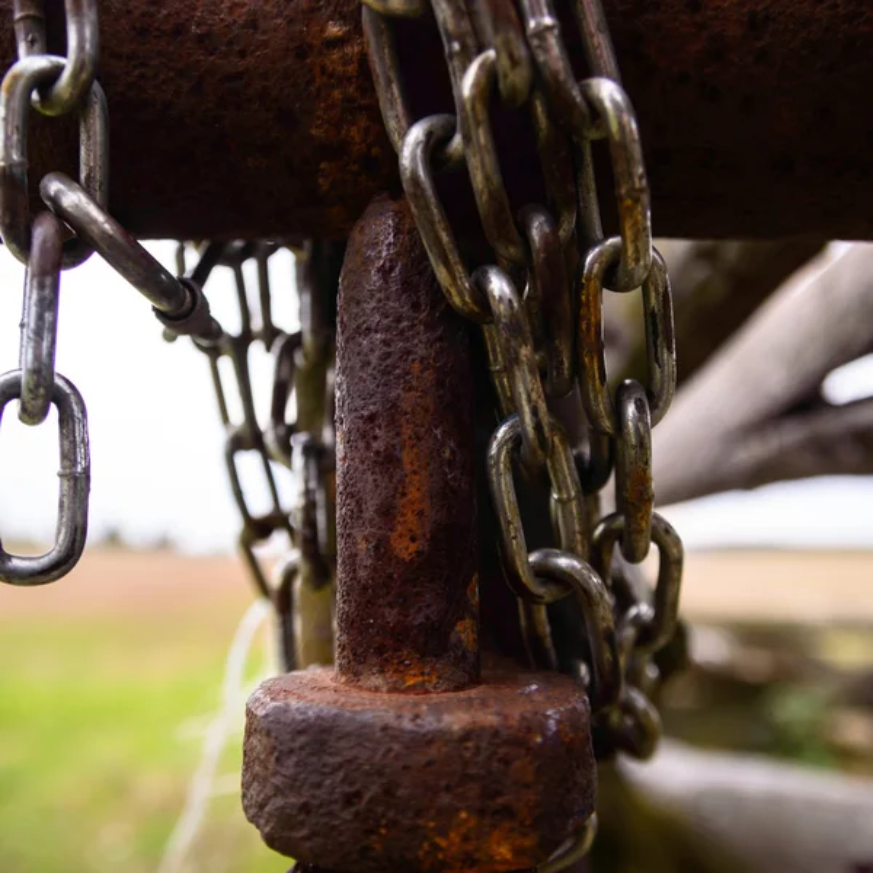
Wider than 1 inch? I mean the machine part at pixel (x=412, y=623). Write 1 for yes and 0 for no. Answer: 1
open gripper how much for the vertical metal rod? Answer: 0.9 inches
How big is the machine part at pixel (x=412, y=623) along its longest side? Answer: 4.4 inches
